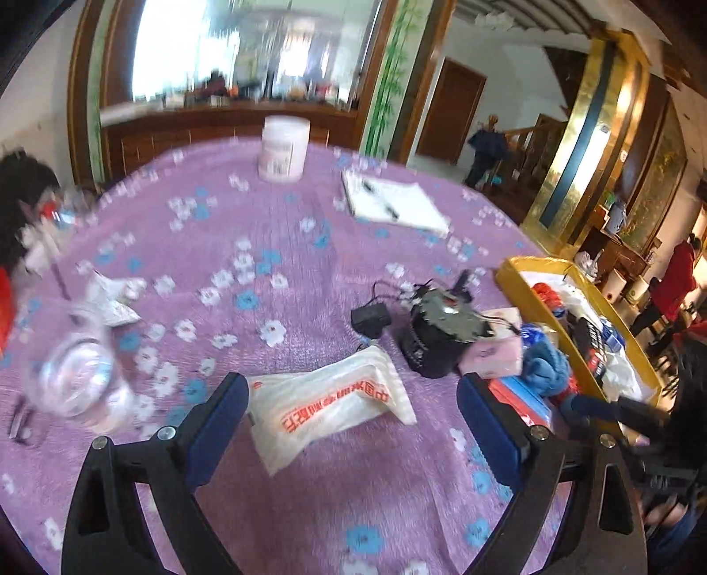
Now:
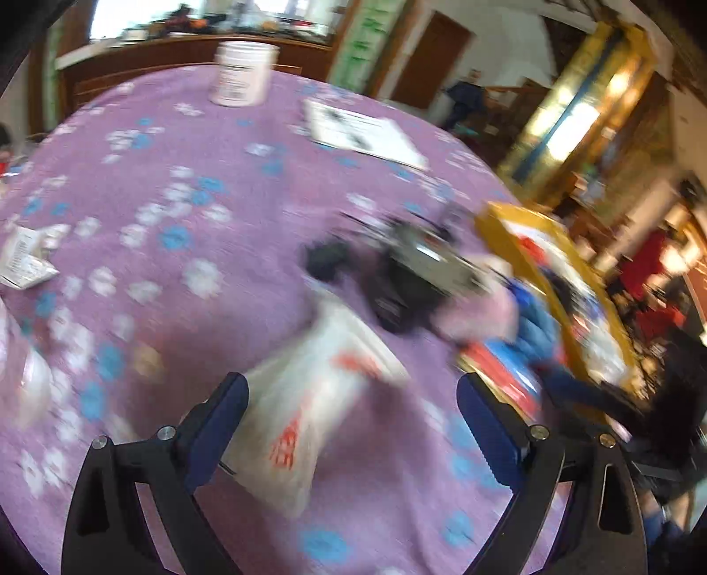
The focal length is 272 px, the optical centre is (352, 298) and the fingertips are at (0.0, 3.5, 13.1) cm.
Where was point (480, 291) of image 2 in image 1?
[494, 338]
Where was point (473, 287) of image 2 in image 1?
[487, 335]
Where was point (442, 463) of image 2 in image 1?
[464, 476]
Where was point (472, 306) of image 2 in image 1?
[488, 350]
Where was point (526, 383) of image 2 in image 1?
[540, 410]
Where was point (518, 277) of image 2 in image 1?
[531, 321]
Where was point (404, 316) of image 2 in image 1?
[431, 362]
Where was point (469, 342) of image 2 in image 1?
[487, 380]
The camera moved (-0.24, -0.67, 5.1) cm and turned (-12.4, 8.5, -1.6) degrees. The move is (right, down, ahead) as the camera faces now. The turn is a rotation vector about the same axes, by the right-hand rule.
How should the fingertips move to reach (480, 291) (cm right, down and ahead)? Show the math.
Same point in image 1: (494, 338)
Lens distortion: too large to triangulate
Estimated depth ≈ 15.9 cm
Right of the camera ≈ 8.1 cm
Down from the camera ≈ -0.5 cm
Offset = (right, down, depth) - fingertips = (8.1, -0.5, 15.9) - (0.0, 3.5, 13.1) = (8.1, -4.0, 2.8) cm
Between the fingers? no
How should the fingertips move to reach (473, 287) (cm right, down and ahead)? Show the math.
Same point in image 1: (487, 335)
Lens distortion: too large to triangulate
Estimated depth ≈ 15.7 cm
Right of the camera ≈ 7.4 cm
Down from the camera ≈ -0.7 cm
Offset = (right, down, depth) - fingertips = (7.4, -0.7, 15.7) - (0.0, 3.5, 13.1) = (7.4, -4.2, 2.6) cm
Between the fingers? no
